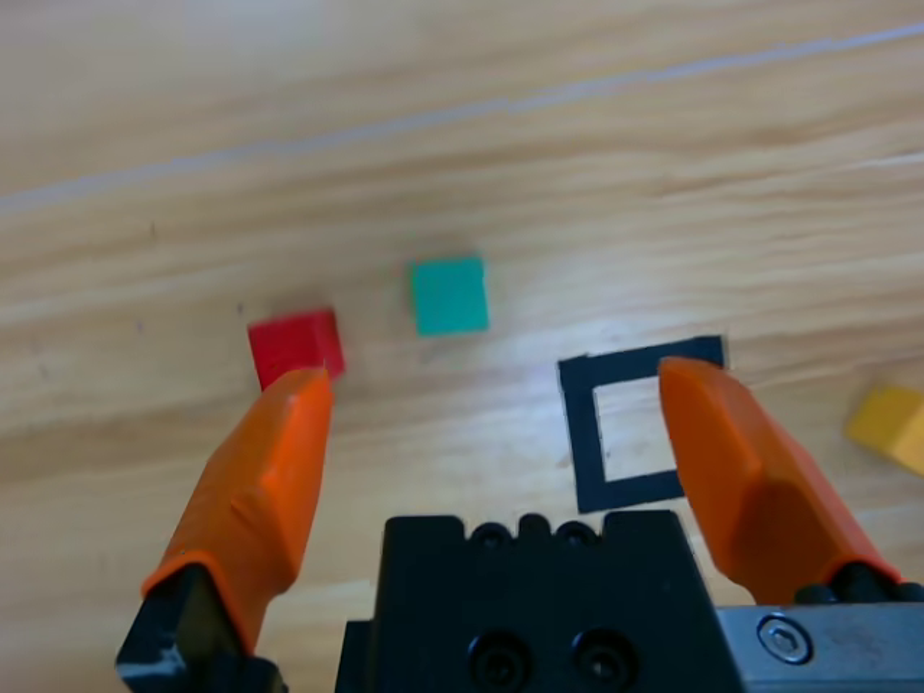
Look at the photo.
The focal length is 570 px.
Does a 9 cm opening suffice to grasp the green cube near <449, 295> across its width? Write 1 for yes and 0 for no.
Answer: 1
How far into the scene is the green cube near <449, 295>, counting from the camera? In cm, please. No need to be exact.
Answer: About 31 cm
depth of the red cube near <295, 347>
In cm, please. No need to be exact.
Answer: About 31 cm
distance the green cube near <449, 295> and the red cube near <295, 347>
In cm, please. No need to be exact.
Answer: About 9 cm
